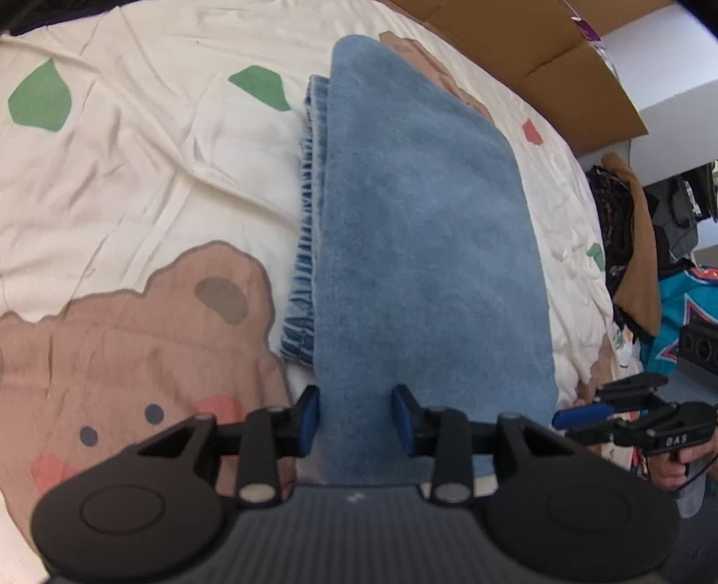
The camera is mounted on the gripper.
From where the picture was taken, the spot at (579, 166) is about 52 cm away.
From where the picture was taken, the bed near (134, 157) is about 15 cm away.
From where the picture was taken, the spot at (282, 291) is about 19 cm away.
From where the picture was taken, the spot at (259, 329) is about 18 cm away.
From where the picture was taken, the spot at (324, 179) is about 15 cm away.
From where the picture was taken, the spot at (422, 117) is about 20 cm away.
